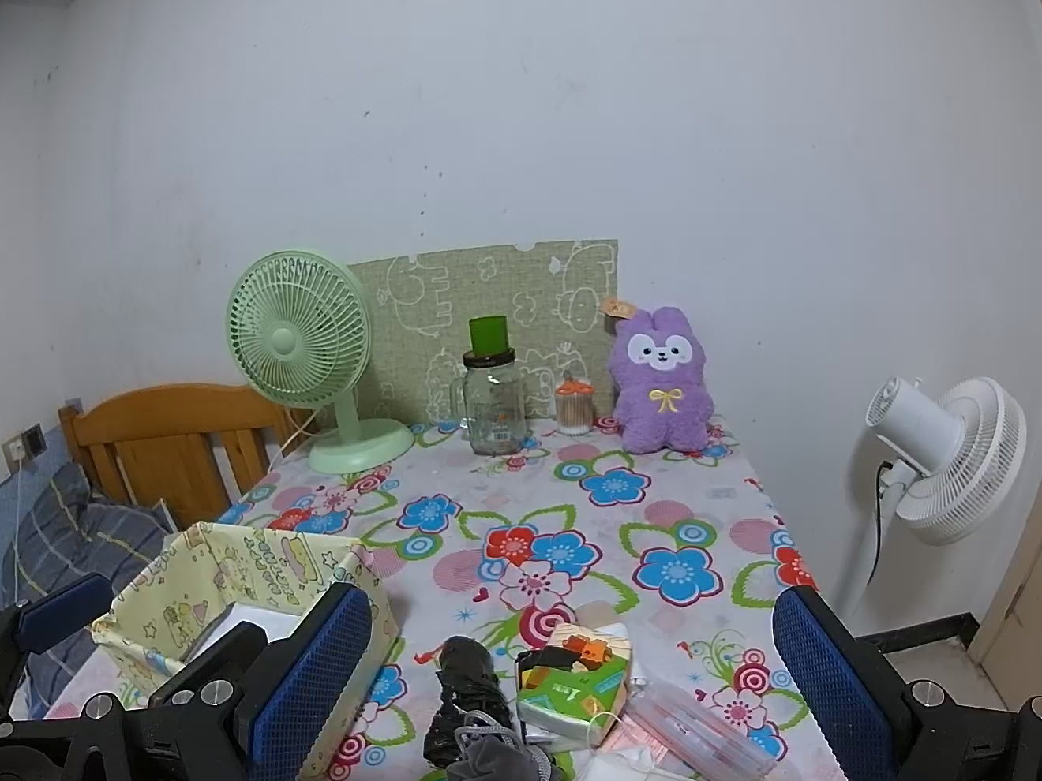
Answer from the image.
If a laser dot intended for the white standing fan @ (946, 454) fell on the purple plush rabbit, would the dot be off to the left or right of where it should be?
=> left
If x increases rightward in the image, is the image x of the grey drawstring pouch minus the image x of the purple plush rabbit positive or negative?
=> negative
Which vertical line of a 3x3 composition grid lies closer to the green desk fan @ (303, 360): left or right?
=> left
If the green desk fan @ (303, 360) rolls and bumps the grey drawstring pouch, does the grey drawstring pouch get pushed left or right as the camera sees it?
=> right
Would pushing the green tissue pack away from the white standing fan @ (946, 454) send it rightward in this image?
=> no
